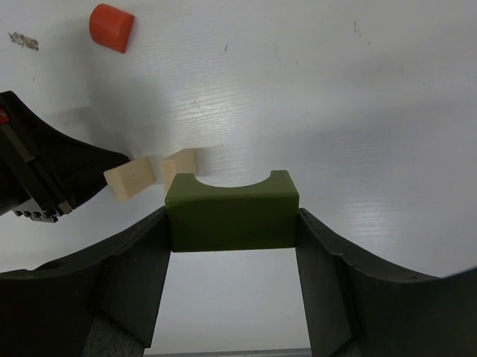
Query: If the pale tan wooden block near 128,178 is tapped gently on its right side as the camera sees it, so it shifts a bit, are the green block near 254,216 and the pale tan wooden block near 128,178 further apart or closer together afterwards?
Result: further apart
Query: Explaining to a person looking back at the camera: is the pale tan wooden block near 128,178 on their left or right relative to the green block near 254,216?
Result: right
Query: Does `assert z(the green block near 254,216) >= z(the pale tan wooden block near 128,178)` pass, with z the distance along the camera's optical axis?
Result: no
Query: If a flash went off at the camera, which object would its light reach last, the green block near 254,216 or the pale tan wooden block near 128,178?
Result: the pale tan wooden block
